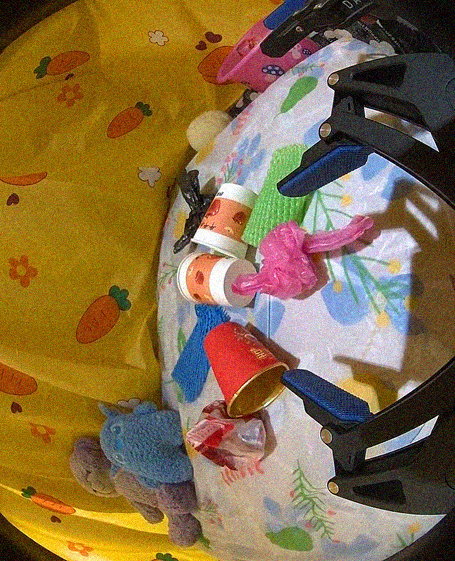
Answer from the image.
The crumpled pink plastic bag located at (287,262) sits 6.0 inches from the camera.
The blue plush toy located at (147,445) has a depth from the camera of 11.9 inches.
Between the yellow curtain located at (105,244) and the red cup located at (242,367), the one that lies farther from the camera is the yellow curtain.
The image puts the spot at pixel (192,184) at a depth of 12.9 inches.
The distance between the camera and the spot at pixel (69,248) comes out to 14.2 inches.
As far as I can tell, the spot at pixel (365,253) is 5.5 inches from the camera.
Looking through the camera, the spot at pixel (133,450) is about 11.4 inches away.
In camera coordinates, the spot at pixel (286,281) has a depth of 6.2 inches.
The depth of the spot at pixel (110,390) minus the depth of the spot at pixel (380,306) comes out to 8.9 inches.
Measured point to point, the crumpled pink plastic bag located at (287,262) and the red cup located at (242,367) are 3.7 inches apart.
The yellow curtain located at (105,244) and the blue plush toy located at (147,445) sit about 16.5 inches from each other.
